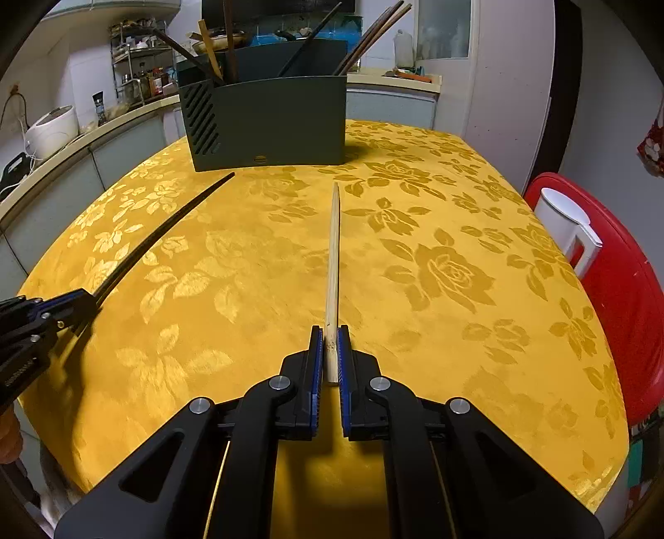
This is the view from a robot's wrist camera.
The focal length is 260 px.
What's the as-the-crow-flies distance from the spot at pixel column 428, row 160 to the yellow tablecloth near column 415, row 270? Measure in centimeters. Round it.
24 centimeters
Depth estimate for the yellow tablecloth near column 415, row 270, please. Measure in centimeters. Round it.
17 centimeters
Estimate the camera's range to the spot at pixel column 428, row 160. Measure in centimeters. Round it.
32 centimeters
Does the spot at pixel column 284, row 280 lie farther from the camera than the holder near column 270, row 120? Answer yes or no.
no
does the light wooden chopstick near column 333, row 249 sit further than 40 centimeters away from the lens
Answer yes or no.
no
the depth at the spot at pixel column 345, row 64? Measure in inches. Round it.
9 inches
